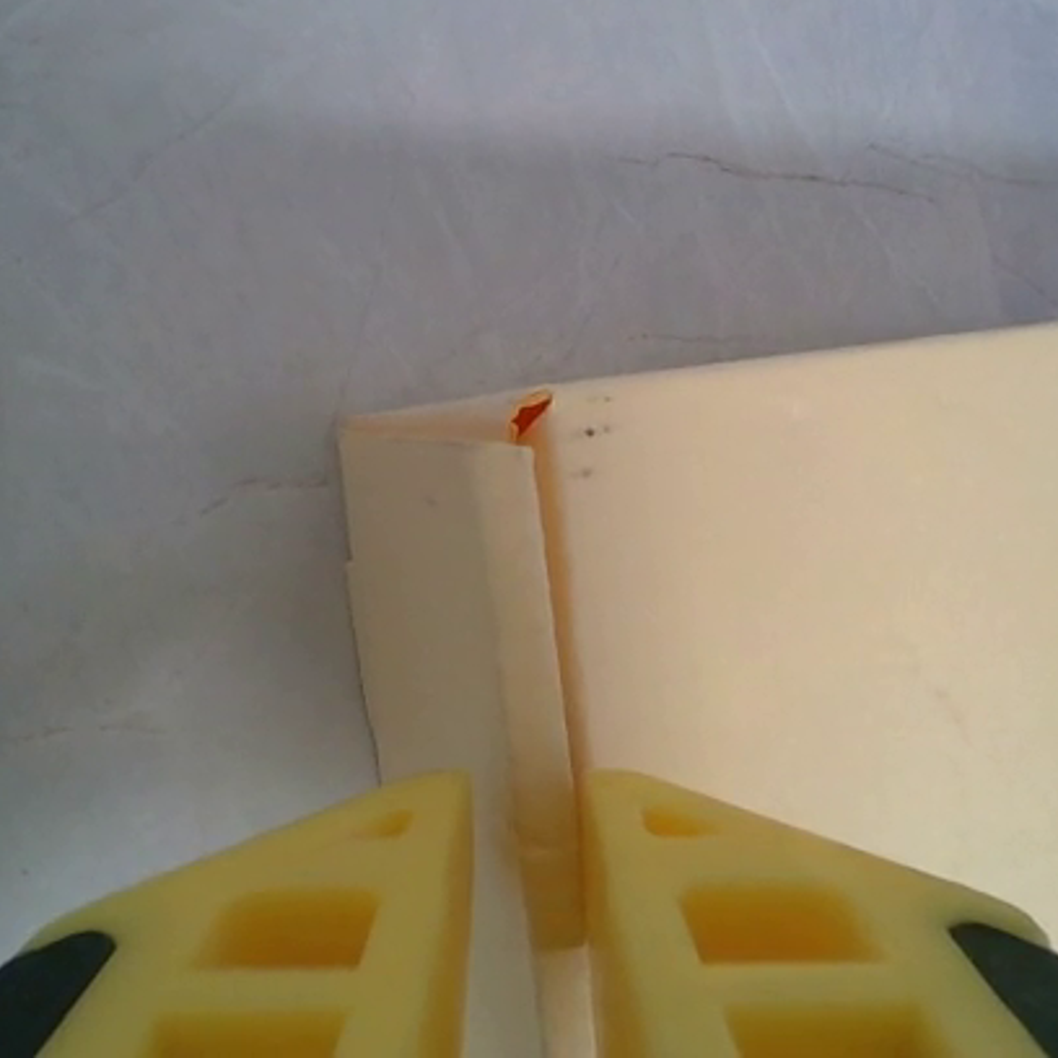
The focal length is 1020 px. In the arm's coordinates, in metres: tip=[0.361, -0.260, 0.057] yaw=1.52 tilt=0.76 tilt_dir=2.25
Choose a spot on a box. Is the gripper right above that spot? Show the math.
Box: at (921, 592)
Spot straight below the gripper: (525, 824)
Error right in the picture ≈ 0.051 m
Error up in the picture ≈ 0.018 m
Picture right, in the arm's axes = (cos(yaw), sin(yaw)) = (cos(1.52), sin(1.52)) = (0.051, 0.999)
Picture up, in the arm's axes = (-sin(yaw), cos(yaw)) = (-0.999, 0.051)
Move = error right × picture right + error up × picture up = 0.051 × (0.051, 0.999) + 0.018 × (-0.999, 0.051) = (-0.015, 0.052) m
Goal = tip + move = (0.361, -0.260) + (-0.015, 0.052) = (0.346, -0.208) m
Distance to move = √((-0.015)² + 0.052²) = 0.054 m
Lined up (within 0.02 m)? 0.054 ≥ 0.02, so no
